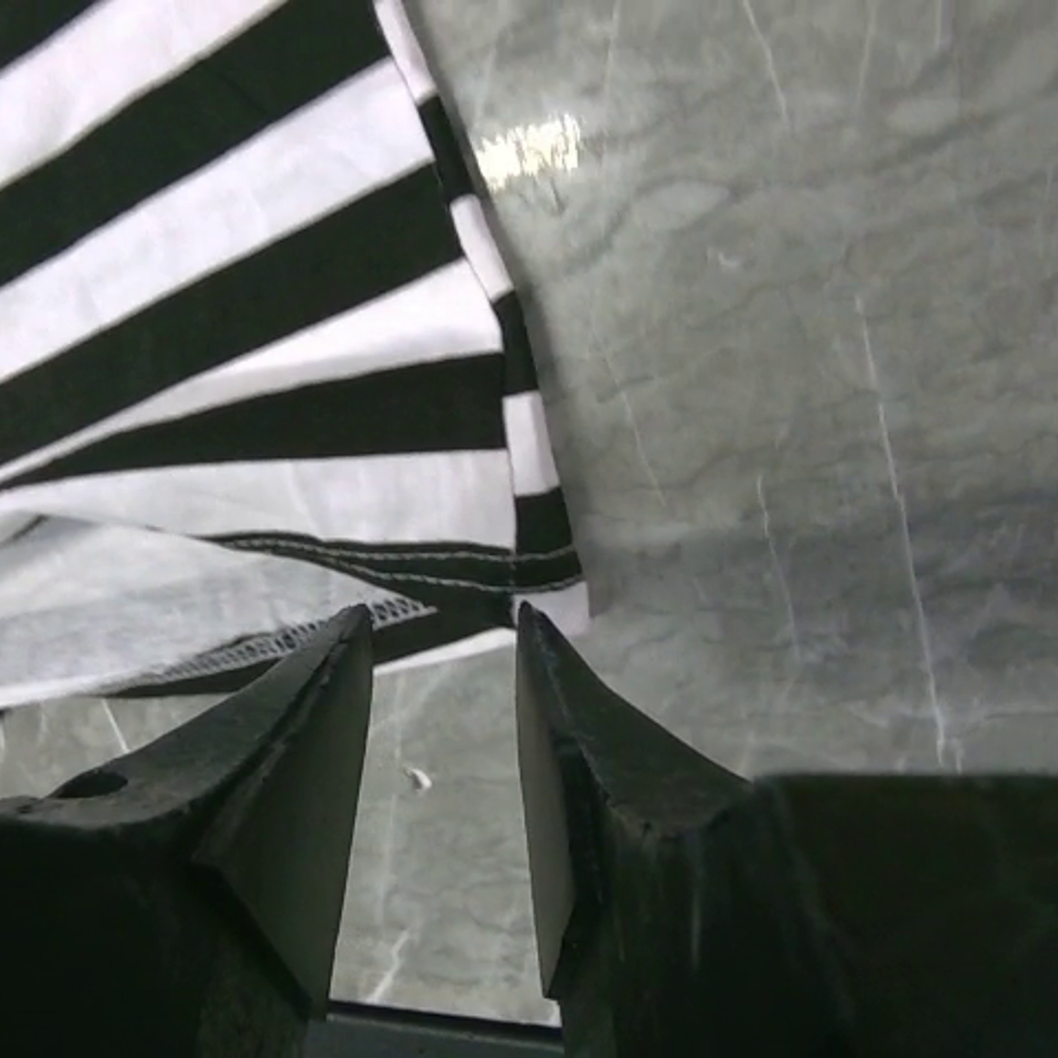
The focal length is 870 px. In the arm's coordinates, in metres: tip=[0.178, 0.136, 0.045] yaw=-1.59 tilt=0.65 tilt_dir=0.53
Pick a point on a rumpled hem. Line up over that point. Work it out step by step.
Rumpled hem: at (413, 578)
Going straight down, the gripper lands at: (503, 569)
Gap right in the picture ≈ -0.022 m
Gap up in the picture ≈ -0.005 m
Picture right, in the arm's axes = (cos(yaw), sin(yaw)) = (cos(-1.59), sin(-1.59)) = (-0.019, -1.000)
Picture up, in the arm's axes = (-sin(yaw), cos(yaw)) = (1.000, -0.019)
Move = gap right × picture right + gap up × picture up = -0.022 × (-0.019, -1.000) + (-0.005) × (1.000, -0.019) = (-0.005, 0.022) m
New position = tip + move = (0.178, 0.136) + (-0.005, 0.022) = (0.173, 0.158) m
Length of the move = √((-0.005)² + 0.022²) = 0.023 m
Lined up before moving (within 0.02 m)? 0.023 ≥ 0.02, so no
